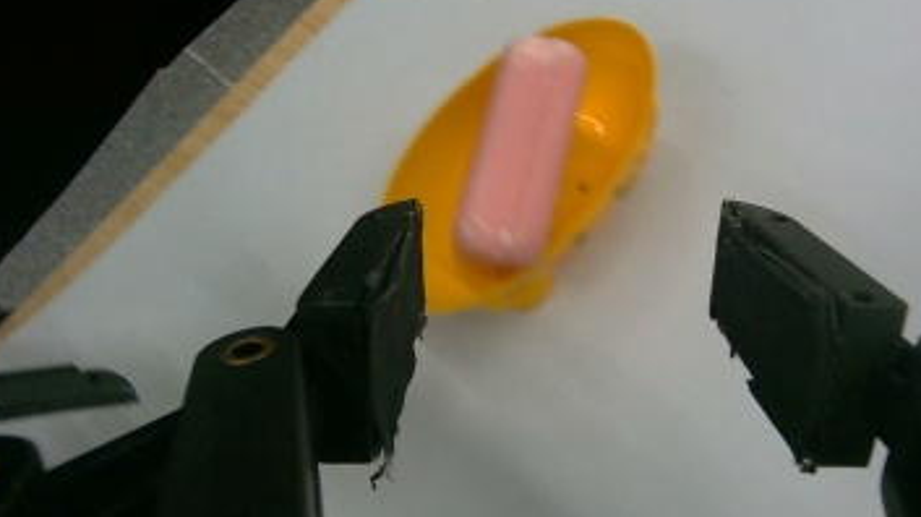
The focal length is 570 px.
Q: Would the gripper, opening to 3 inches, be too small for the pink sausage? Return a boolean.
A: false
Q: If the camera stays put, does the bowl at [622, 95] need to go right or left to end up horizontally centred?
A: left
